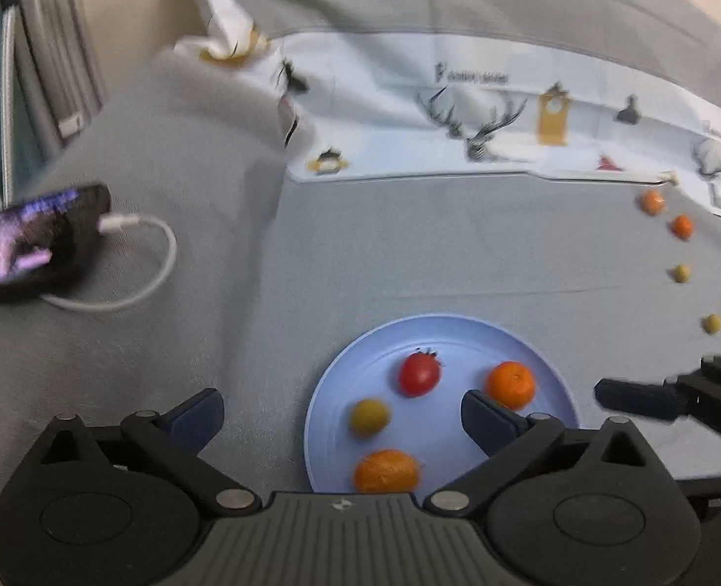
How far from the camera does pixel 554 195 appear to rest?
0.456 m

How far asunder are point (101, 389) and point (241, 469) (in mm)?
108

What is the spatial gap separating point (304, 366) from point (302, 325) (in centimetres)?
4.3

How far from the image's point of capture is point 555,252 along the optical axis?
1.257 feet

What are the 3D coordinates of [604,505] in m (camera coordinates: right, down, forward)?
(0.047, 0.039, 0.049)

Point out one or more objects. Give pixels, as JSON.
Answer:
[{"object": "phone", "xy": [26, 244]}]

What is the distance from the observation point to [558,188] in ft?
1.540

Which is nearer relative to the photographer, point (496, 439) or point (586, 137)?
point (496, 439)

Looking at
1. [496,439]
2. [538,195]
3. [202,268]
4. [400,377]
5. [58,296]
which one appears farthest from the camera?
[538,195]

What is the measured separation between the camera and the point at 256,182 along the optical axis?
318 millimetres

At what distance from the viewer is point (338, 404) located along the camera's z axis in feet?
0.823

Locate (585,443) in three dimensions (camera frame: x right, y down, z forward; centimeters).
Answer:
(6.1, 4.0, 7.9)

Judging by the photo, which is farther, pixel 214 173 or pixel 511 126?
pixel 511 126

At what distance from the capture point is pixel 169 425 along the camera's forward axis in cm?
9.2

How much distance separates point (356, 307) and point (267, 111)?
0.217 m

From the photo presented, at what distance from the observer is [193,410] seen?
10.9 cm

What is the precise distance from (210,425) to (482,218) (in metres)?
0.389

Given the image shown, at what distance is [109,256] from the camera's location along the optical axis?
15.9cm
